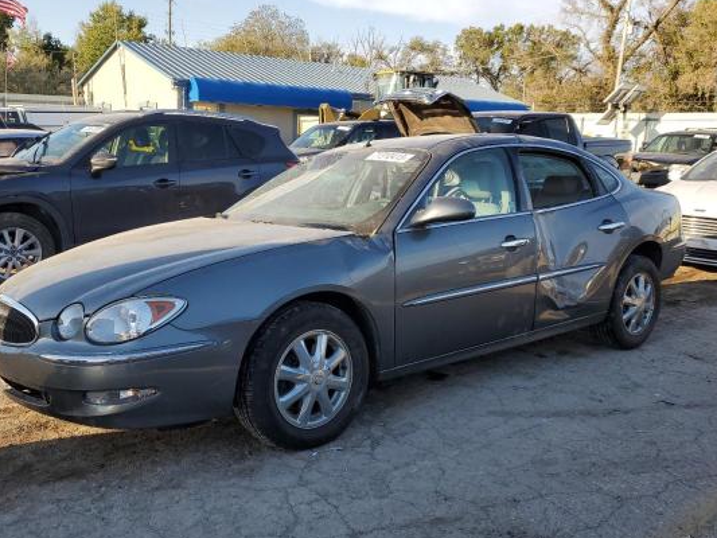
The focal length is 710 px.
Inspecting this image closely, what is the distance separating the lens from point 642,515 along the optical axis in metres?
2.97

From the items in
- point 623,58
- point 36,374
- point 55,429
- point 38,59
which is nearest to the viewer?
point 36,374

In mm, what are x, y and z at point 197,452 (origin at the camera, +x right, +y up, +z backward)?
(-804, -915, -3475)

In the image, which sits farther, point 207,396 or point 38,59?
point 38,59

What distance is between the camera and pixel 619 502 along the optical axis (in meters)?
3.07

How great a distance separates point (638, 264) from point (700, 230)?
312 cm

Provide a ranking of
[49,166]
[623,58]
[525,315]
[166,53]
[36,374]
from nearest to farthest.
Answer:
[36,374] < [525,315] < [49,166] < [166,53] < [623,58]

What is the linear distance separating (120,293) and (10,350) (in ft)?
2.01

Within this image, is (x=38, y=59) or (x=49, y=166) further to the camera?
(x=38, y=59)

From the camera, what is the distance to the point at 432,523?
287cm

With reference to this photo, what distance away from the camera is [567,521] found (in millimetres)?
2910

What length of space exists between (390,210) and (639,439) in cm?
180

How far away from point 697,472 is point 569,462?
585mm

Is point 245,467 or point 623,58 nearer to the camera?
point 245,467

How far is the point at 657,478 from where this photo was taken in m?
3.30

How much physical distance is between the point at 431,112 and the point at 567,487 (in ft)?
19.5

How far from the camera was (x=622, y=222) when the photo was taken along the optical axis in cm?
514

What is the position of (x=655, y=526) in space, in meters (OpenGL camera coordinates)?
(1.21, -1.05, -2.89)

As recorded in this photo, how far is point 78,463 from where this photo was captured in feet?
10.9

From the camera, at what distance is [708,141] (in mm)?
17789

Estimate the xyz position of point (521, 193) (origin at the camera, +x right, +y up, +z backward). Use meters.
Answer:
(1.04, 0.49, -4.57)

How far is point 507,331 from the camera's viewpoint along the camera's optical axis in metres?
4.43

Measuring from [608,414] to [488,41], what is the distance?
62.4 meters
